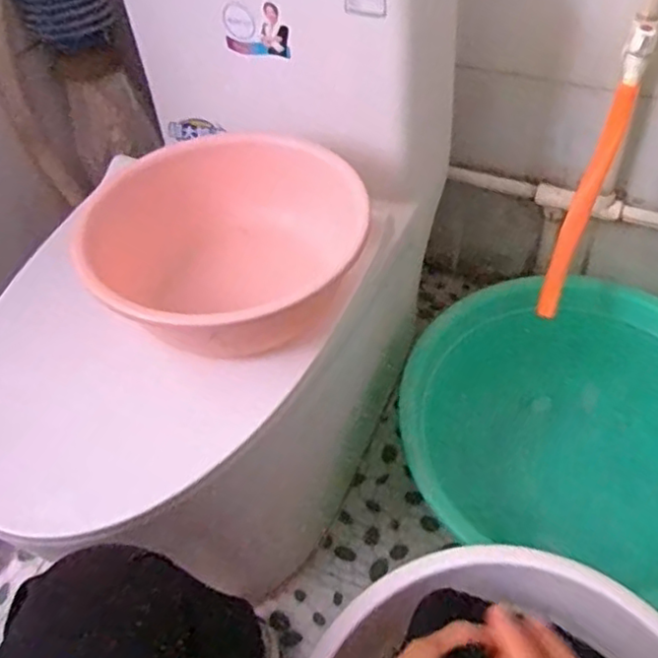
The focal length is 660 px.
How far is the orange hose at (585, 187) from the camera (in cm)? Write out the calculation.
Edge pixels: (631, 84), (539, 316)
Physical span ≈ 32.2 cm
Apparent span = √((631 − 539)² + (316 − 84)²) = 250 px
Depth = focal length × physical span ÷ apparent span = 660 × 32.2 ÷ 250 = 85.0 cm
